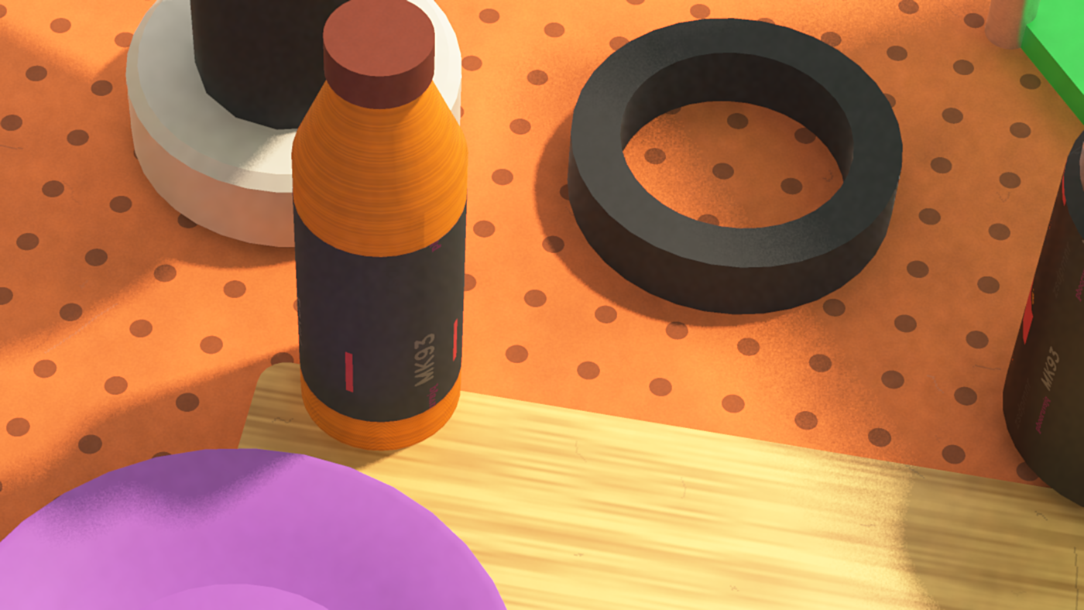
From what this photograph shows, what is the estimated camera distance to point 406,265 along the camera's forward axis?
31.84 inches

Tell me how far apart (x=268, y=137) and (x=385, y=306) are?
0.11m

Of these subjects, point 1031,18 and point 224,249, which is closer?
point 224,249

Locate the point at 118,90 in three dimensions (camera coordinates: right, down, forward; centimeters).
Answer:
(-14.2, -7.2, 96.5)

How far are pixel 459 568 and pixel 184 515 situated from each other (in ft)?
0.28

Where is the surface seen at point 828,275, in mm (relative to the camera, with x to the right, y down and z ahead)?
(91, -9, 914)

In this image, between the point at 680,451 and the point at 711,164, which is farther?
the point at 711,164

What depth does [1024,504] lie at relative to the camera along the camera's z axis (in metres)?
0.88

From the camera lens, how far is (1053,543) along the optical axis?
86.6cm

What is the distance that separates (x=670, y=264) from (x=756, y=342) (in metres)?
0.04

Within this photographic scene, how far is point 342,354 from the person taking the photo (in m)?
0.84

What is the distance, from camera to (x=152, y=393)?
0.89 meters

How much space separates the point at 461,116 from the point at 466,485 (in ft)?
0.49

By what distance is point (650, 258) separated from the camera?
0.91 meters

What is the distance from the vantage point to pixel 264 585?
840mm

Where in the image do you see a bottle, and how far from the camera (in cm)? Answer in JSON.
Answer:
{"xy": [379, 233], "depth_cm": 79.5}

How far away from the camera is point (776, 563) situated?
858mm

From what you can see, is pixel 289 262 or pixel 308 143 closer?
pixel 308 143
